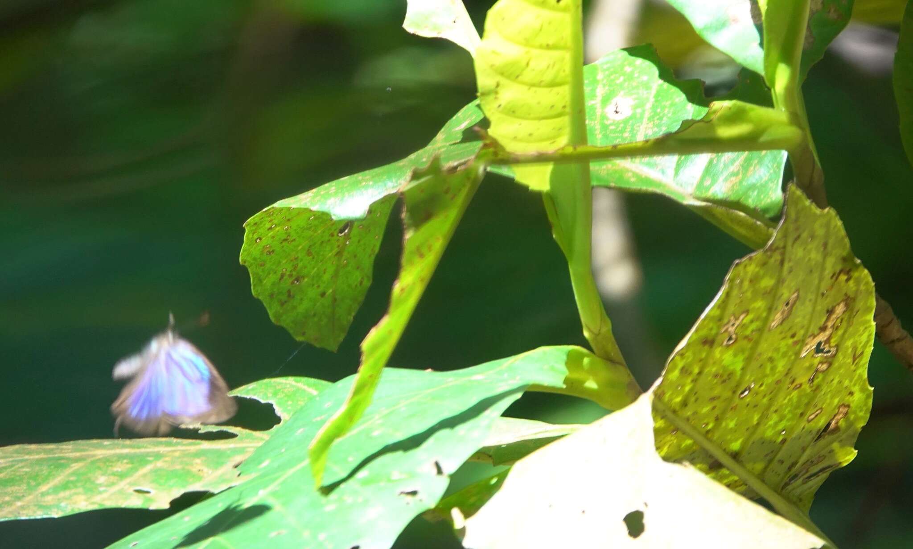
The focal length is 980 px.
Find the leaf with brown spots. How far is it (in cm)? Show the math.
Location: (777, 367)
Endpoints: (733, 488), (829, 211)
Apparent size = √((829 − 733)² + (488 − 211)²) = 293 px
Physical size ≈ 7.0 cm
Distance from the camera = focal length × physical size / apparent size = 980 × 7.0 / 293 = 23.4 cm
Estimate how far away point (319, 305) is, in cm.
31.0
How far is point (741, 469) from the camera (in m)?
0.251
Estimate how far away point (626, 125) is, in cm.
31.9
